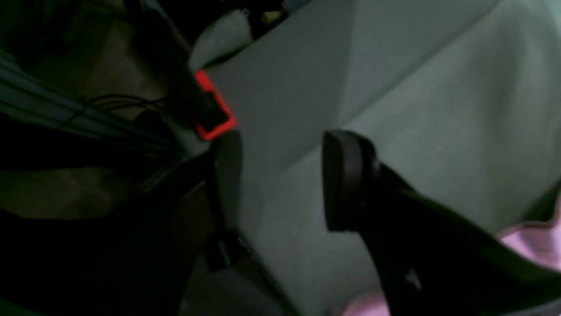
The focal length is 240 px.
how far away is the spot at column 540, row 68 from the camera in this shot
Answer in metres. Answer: Estimated at 0.193 metres.
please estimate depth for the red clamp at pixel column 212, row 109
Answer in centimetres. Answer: I'd say 17.3 centimetres.
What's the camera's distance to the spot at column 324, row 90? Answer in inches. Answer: It's roughly 7.5 inches from the lens.
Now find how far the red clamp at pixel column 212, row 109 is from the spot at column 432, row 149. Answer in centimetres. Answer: That's roughly 17.0 centimetres.
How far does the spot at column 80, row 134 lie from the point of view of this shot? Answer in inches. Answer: I'd say 17.6 inches.
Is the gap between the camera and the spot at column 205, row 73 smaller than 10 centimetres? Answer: no
